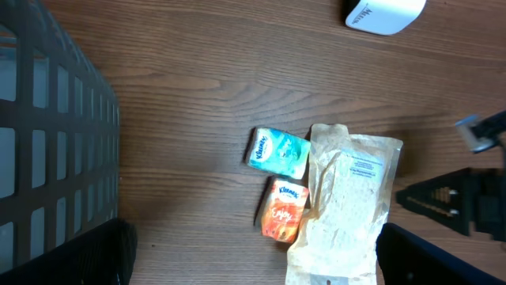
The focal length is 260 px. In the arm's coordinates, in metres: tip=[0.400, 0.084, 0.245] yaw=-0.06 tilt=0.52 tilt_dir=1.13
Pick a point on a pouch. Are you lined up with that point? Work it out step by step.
Pouch: pixel (344, 207)
Where the gripper would land: (214, 172)
Offset right in the picture ≈ 0.168 m
Offset up in the picture ≈ -0.043 m
Picture right, in the arm's axes = (cos(yaw), sin(yaw)) = (cos(-0.06), sin(-0.06)) = (0.998, -0.060)
Picture up, in the arm's axes = (-sin(yaw), cos(yaw)) = (0.060, 0.998)
Move = offset right * picture right + offset up * picture up = 0.168 * (0.998, -0.060) + (-0.043) * (0.060, 0.998) = (0.165, -0.053) m
Goal = tip + move = (0.400, 0.084) + (0.165, -0.053) = (0.565, 0.031) m
Length of the move = sqrt(0.165^2 + (-0.053)^2) = 0.173 m
Lined up (within 0.02 m)? 0.173 >= 0.02, so no
